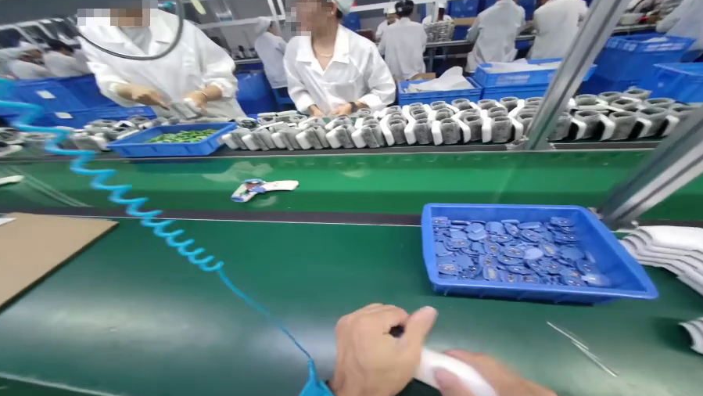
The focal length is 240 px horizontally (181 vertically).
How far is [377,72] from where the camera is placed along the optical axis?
1.06 metres

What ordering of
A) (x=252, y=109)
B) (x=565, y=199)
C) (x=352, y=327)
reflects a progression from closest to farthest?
(x=352, y=327), (x=565, y=199), (x=252, y=109)

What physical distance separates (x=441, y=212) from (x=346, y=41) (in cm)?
100.4

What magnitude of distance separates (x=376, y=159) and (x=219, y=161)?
0.56 meters

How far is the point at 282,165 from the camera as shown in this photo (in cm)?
89.5

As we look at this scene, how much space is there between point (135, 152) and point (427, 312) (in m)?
1.09

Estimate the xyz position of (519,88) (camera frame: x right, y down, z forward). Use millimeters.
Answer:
(1140, -977, 1634)

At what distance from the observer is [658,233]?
321 mm

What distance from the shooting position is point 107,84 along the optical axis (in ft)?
3.24

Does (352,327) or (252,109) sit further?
(252,109)

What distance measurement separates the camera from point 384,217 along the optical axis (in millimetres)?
450

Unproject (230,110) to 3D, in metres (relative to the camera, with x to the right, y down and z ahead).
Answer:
(-0.559, -0.539, 1.178)

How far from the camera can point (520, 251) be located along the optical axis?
14.12 inches

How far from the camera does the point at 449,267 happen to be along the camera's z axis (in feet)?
1.16

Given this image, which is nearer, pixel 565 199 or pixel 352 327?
pixel 352 327

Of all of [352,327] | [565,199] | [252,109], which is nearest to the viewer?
[352,327]

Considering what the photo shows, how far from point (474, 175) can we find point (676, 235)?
1.600 ft

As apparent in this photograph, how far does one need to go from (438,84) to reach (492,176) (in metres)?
1.45

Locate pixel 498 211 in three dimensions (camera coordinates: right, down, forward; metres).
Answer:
(0.259, 0.032, 0.416)

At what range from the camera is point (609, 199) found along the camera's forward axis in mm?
381

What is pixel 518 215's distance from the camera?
0.41 meters

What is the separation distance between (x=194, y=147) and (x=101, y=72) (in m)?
0.57
